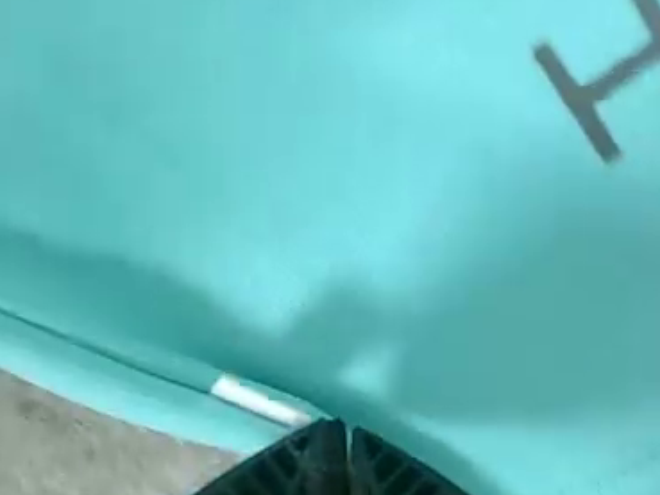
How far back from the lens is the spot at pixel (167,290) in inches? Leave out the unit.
5.7
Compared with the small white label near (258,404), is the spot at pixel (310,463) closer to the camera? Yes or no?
yes
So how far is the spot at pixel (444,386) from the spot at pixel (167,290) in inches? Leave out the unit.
2.1
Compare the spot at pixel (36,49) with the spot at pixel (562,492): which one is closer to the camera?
spot at pixel (36,49)
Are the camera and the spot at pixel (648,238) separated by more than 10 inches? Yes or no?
no
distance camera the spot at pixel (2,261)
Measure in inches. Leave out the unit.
5.7
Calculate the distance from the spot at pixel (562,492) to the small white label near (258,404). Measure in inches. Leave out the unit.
2.5
